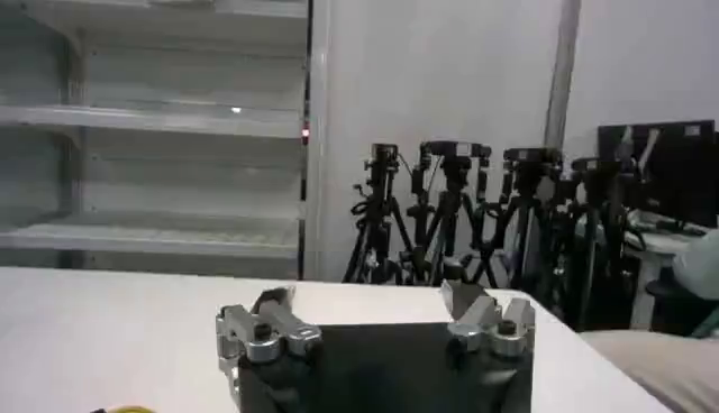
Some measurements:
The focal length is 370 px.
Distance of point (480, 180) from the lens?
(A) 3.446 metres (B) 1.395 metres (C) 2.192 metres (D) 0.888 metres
B
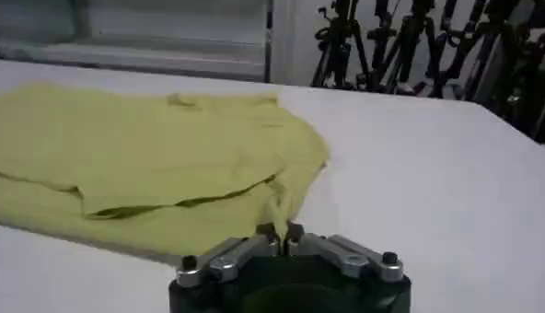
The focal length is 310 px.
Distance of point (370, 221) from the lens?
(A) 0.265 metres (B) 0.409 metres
A
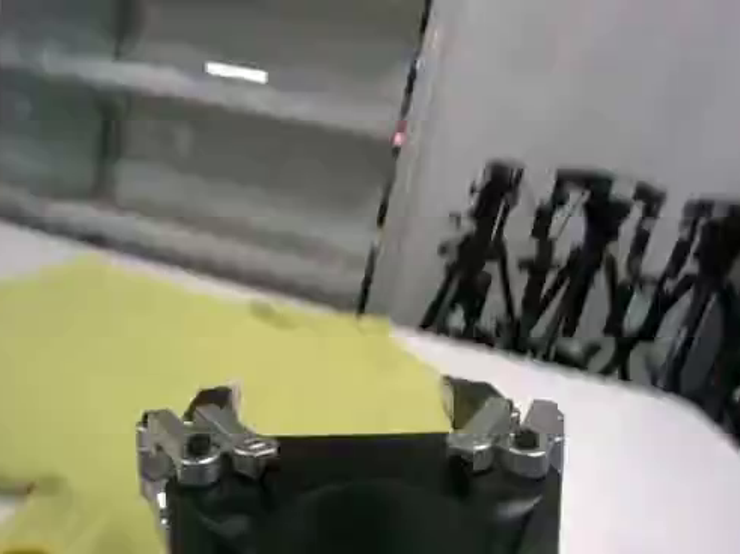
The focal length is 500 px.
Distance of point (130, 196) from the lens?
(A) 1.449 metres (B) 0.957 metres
A
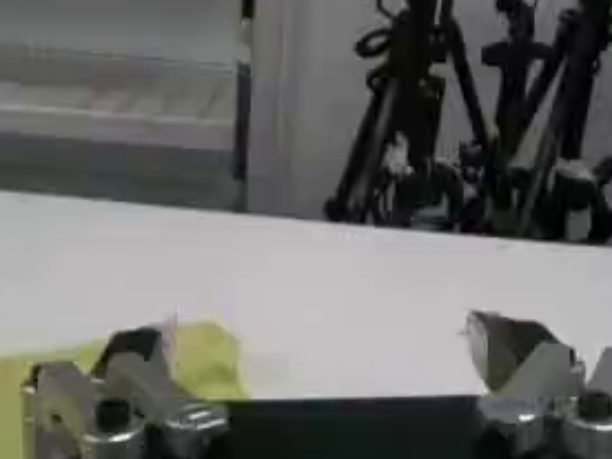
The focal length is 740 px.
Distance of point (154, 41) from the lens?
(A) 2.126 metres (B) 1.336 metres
B
